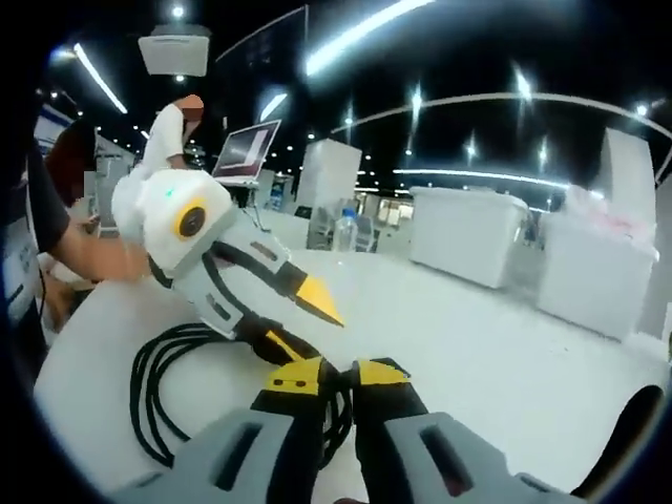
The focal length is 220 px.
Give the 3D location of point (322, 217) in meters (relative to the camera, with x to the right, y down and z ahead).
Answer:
(-0.485, -0.731, 4.597)

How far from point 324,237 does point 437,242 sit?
12.821 ft

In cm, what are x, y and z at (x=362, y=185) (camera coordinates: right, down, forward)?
(43.3, -175.6, 559.7)

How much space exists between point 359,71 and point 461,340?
336.9cm

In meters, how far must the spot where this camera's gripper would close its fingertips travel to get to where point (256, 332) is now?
0.080

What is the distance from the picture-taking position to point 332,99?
3.194m

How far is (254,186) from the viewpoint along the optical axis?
0.658 meters

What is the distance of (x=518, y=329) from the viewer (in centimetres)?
29.2

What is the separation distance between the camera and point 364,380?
0.268 ft

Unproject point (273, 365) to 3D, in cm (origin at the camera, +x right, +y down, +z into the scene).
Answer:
(-6.0, 9.4, 16.0)

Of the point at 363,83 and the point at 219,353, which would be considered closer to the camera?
the point at 219,353

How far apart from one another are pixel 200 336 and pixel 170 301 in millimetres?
95

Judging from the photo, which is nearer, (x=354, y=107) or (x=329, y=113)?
(x=354, y=107)

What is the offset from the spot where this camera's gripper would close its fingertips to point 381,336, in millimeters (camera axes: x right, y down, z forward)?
(30, 42, 117)

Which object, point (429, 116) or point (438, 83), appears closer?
point (438, 83)

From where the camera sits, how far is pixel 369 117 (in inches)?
133.90

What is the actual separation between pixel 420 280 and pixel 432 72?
112.81 inches

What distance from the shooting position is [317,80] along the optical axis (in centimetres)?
269.0

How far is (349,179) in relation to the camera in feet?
16.667

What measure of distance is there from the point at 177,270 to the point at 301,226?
6.861 ft

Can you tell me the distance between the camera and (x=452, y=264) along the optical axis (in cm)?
66.1

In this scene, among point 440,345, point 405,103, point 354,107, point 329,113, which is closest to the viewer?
point 440,345

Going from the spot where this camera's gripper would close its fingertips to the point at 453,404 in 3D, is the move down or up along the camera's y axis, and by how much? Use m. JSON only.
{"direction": "down", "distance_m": 0.069}

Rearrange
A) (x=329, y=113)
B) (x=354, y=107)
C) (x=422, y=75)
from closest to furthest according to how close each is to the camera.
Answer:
1. (x=422, y=75)
2. (x=354, y=107)
3. (x=329, y=113)

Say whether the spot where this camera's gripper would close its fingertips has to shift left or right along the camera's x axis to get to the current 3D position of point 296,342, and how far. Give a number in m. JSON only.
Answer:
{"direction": "left", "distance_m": 0.049}

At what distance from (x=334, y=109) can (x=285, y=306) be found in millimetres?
4258

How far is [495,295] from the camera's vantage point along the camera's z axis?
50.9 cm
